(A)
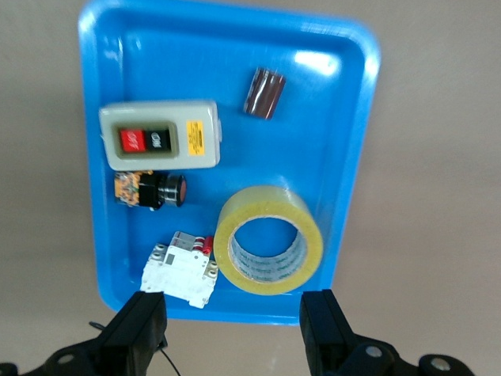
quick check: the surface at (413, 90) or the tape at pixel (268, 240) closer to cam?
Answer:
the surface at (413, 90)
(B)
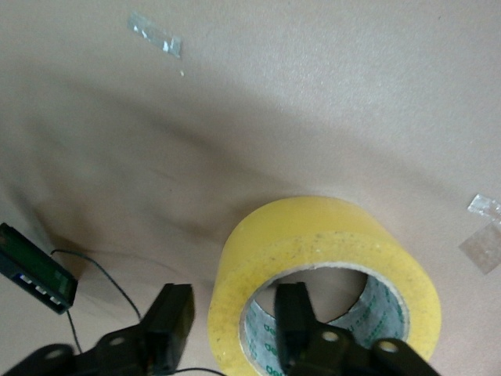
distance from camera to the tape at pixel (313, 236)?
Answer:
12.3 cm
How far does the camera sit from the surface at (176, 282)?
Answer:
19.1 cm
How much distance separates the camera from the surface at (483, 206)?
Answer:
17.6 cm
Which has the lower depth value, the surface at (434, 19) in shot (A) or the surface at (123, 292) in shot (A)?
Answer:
the surface at (434, 19) in shot (A)
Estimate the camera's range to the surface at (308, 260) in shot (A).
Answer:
31.7 cm
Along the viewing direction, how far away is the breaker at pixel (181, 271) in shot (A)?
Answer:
33.0 cm
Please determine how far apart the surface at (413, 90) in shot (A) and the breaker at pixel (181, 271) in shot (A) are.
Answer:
30.4 cm
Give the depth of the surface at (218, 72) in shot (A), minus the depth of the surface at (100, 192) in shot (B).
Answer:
12.2 cm
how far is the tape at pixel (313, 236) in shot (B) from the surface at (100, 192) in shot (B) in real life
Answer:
12.4 cm
